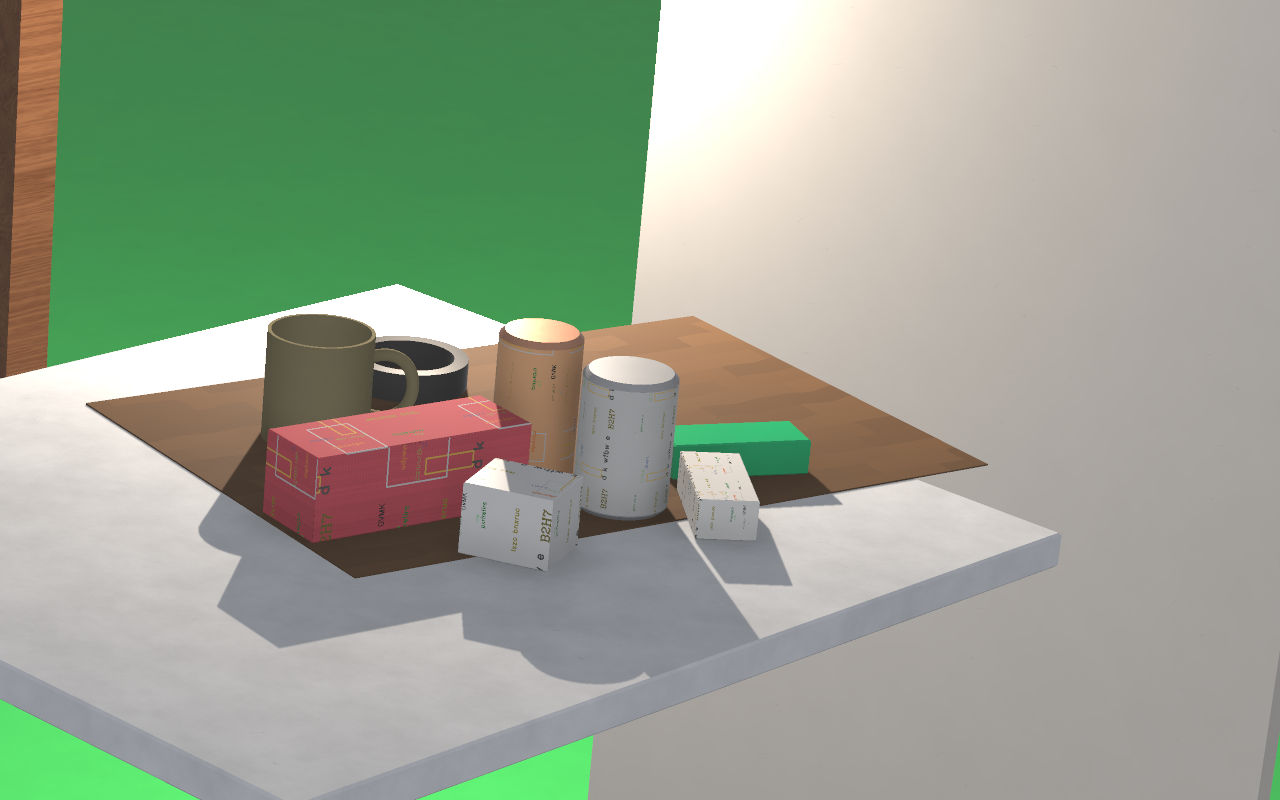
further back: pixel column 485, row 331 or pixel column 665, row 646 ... Pixel column 485, row 331
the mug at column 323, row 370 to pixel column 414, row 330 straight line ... 34 centimeters
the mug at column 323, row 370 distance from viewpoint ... 325 centimeters
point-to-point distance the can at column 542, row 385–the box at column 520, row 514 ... 16 centimeters
